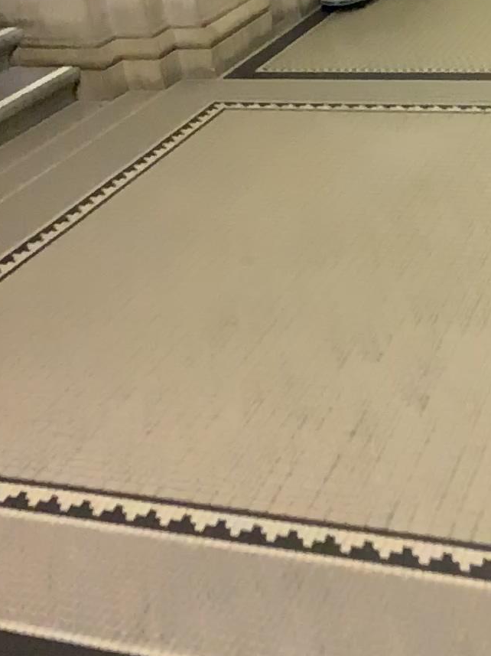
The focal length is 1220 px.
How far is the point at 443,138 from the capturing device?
4414 mm

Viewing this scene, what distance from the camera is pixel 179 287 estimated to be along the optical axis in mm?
3590

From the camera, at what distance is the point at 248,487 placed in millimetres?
2677

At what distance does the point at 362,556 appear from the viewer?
95.6 inches

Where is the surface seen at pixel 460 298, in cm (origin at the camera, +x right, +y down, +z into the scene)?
(58, -8, 330)

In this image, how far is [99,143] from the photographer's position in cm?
478

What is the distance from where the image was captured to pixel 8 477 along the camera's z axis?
2.84 meters

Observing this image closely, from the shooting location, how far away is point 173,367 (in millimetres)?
3176

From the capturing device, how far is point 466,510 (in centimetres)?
249

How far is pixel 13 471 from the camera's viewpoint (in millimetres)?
2858
